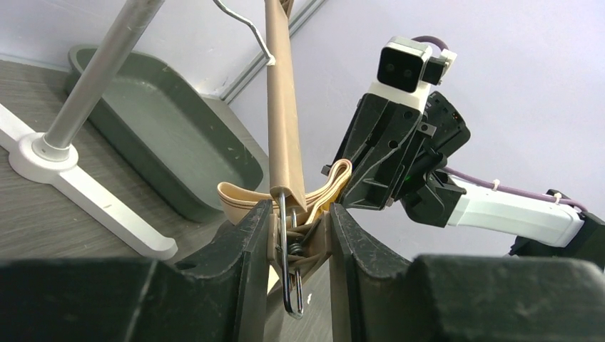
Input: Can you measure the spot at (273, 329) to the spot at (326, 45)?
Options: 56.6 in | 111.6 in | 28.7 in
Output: 28.7 in
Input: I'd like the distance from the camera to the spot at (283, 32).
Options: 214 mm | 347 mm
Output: 214 mm
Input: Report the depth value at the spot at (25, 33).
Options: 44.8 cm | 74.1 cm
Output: 44.8 cm
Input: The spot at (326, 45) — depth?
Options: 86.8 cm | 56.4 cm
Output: 86.8 cm
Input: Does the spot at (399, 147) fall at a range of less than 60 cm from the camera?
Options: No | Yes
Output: Yes
